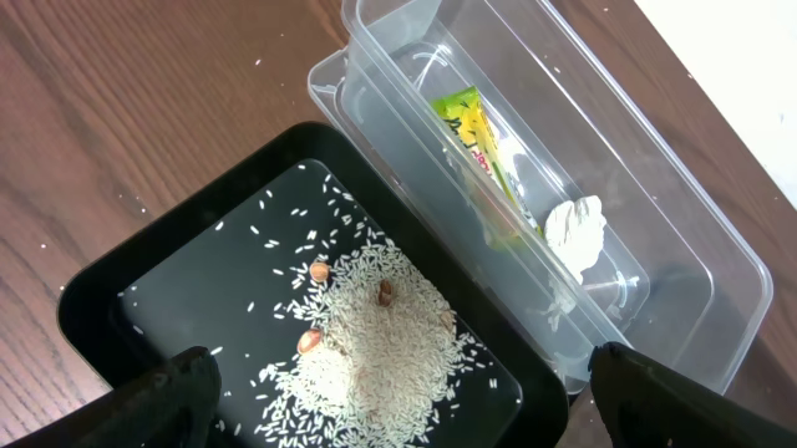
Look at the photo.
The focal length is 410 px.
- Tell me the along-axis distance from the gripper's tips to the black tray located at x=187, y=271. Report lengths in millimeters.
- Something like 152 millimeters.
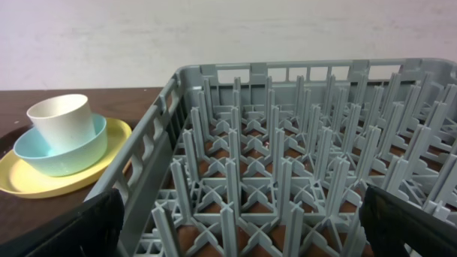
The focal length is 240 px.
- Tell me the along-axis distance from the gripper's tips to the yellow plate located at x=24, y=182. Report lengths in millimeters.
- Something like 197 millimeters.
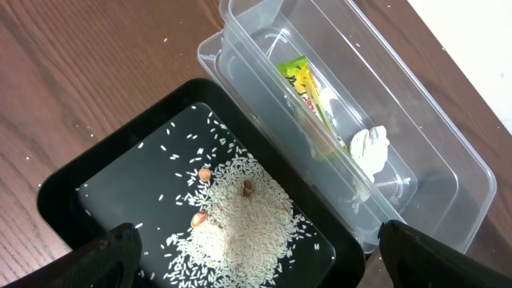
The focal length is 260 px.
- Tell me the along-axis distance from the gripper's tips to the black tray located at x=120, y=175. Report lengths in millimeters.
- Something like 151 millimeters.
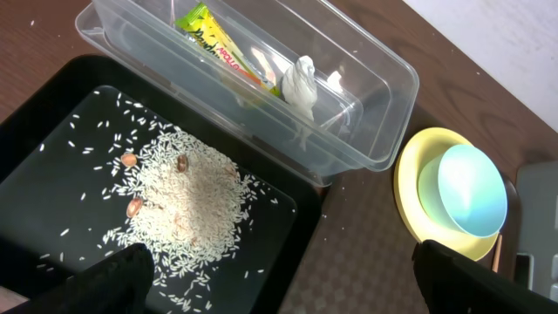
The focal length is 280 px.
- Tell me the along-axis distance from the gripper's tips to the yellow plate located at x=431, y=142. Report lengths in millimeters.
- Something like 322 millimeters.
